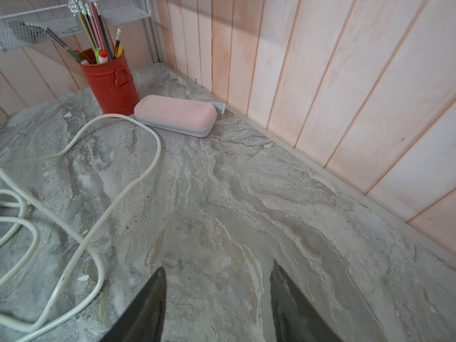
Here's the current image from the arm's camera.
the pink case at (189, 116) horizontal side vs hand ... Left
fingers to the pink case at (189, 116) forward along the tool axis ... 320 mm
